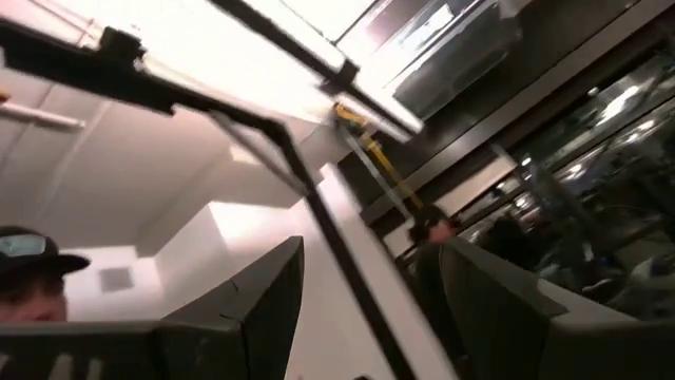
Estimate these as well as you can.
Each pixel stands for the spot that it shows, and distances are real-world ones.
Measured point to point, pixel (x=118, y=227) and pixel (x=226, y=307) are 3.82 meters apart.
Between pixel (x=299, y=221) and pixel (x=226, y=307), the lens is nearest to pixel (x=226, y=307).
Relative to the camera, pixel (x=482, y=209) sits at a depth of 3.50 meters.
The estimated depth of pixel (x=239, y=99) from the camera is 2.58 meters.
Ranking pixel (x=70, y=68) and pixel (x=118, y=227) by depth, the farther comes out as pixel (x=118, y=227).
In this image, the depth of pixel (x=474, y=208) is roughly 3.53 meters.
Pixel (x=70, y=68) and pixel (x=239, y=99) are 2.15 meters apart.
